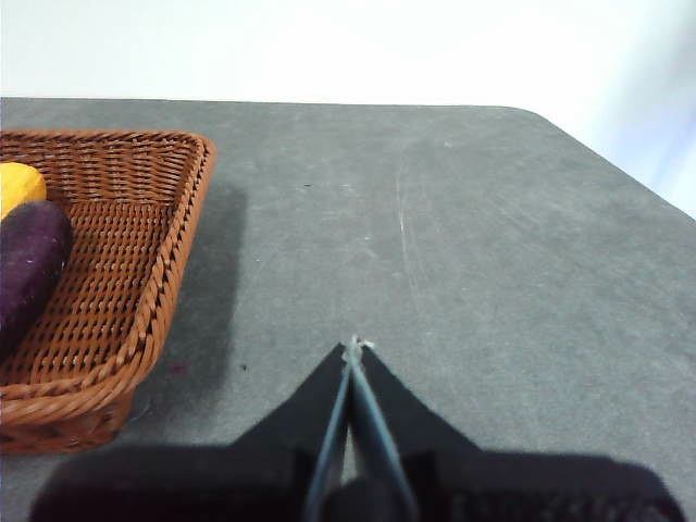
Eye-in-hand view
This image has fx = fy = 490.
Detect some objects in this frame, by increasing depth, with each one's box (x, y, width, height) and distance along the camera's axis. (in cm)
purple eggplant: [0, 200, 73, 161]; 29.1 cm
yellow vegetable: [0, 162, 47, 57]; 34.3 cm
brown wicker basket: [0, 130, 215, 323]; 41.2 cm

